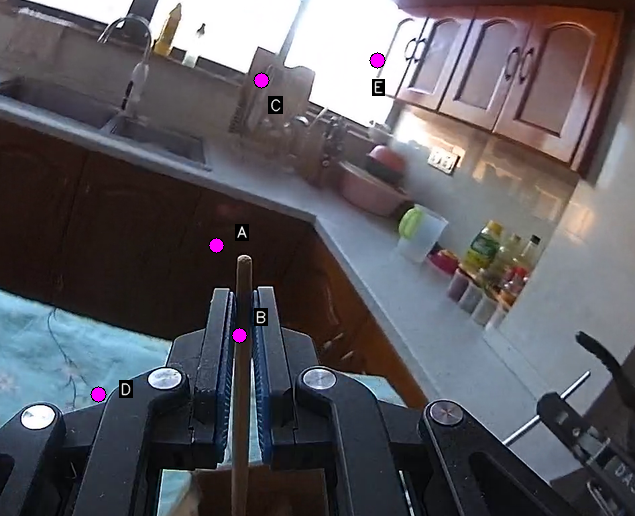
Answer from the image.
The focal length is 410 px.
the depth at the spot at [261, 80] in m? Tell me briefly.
Close to 1.39 meters.
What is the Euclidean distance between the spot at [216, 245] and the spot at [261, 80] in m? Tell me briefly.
Straight line: 0.63 meters.
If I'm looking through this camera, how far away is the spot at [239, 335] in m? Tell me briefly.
It's about 0.12 meters away.
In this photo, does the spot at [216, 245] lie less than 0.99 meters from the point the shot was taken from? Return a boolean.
False
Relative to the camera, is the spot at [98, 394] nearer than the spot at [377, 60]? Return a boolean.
True
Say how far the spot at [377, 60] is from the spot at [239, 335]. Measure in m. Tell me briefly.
~1.84 meters
